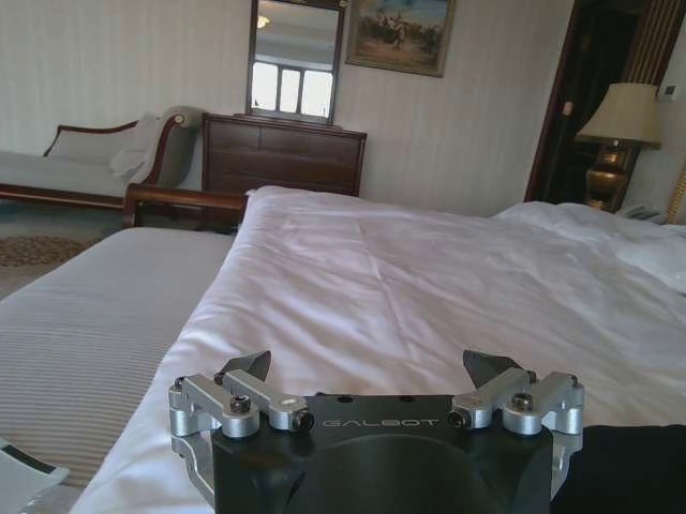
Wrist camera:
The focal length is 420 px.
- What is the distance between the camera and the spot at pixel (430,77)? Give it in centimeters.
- ~339.6 centimeters.
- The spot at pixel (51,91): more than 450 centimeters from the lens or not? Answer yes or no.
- No.
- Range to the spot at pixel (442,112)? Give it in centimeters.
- ~349.0 centimeters.
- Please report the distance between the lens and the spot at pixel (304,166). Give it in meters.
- ~3.052 meters.
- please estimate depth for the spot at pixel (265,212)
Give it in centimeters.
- ~128.7 centimeters.
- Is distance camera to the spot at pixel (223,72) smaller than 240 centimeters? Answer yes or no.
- No.
